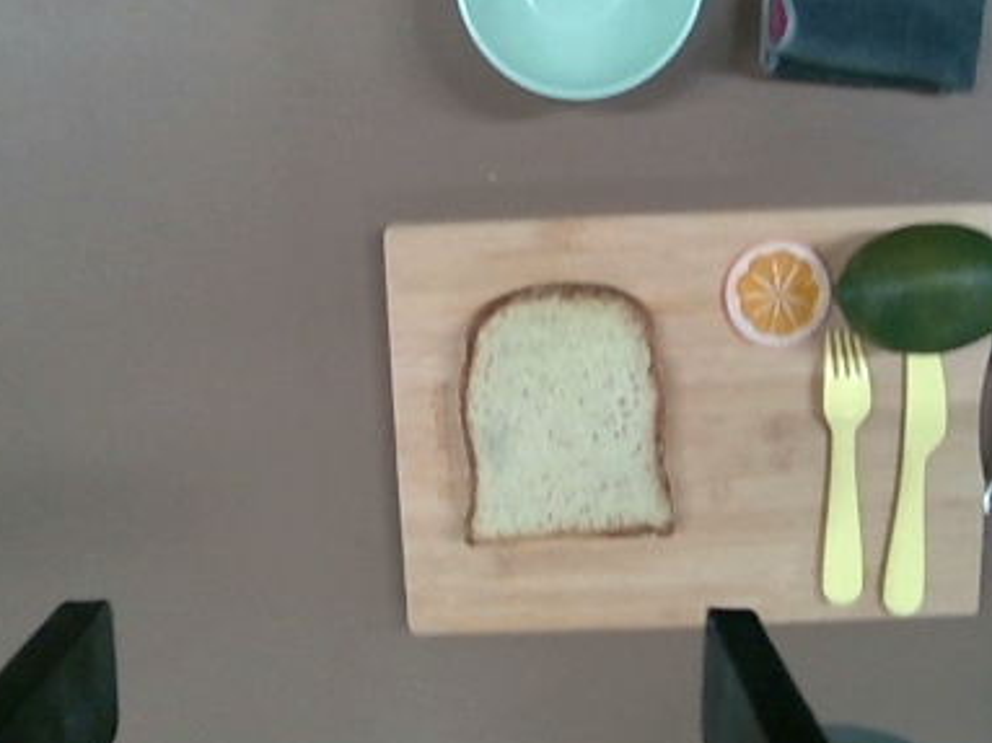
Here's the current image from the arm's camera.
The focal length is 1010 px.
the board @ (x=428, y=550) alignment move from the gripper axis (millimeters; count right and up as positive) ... -18, -149
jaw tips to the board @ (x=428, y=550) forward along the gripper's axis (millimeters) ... 397
